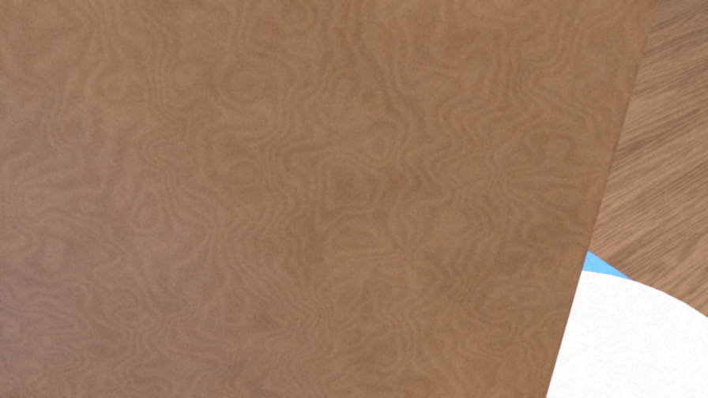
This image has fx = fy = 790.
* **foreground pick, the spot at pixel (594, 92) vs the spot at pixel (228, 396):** the spot at pixel (594, 92)
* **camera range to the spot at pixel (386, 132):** 9.2 inches
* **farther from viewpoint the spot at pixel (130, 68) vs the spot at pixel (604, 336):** the spot at pixel (604, 336)
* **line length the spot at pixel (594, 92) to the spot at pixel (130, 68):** 5.2 inches
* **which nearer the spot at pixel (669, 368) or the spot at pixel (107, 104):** the spot at pixel (107, 104)
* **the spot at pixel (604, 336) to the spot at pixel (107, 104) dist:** 19.6 inches
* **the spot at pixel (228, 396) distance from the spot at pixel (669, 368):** 16.3 inches
